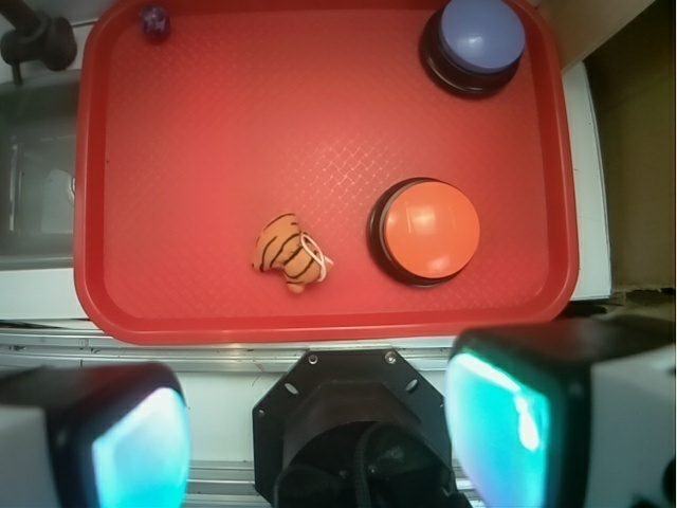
Distance of point [408, 197] relative to the small purple marbled ball at [156, 21]? A rough figure will do. Reply in plain English. The estimated distance from point [408, 197] to the small purple marbled ball at [156, 21] is 10 inches.
Point to an orange button, then give the depth in inches. [427, 229], 10 inches
depth from camera for the red tray at [232, 116]
A rough figure will do. Reply in plain English. The scene depth at the red tray at [232, 116] is 11 inches.
Find a purple-blue topped button and give the pixel. [478, 40]
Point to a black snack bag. I can't answer that: there isn't a black snack bag in the photo.
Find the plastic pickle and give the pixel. I'd need a view that shows the plastic pickle, and this one doesn't.
Determine the distance from point [605, 277] to point [350, 357]. A rough figure will do. Reply in plain English. The vector from point [605, 277] to point [350, 357] has a length of 9 inches.
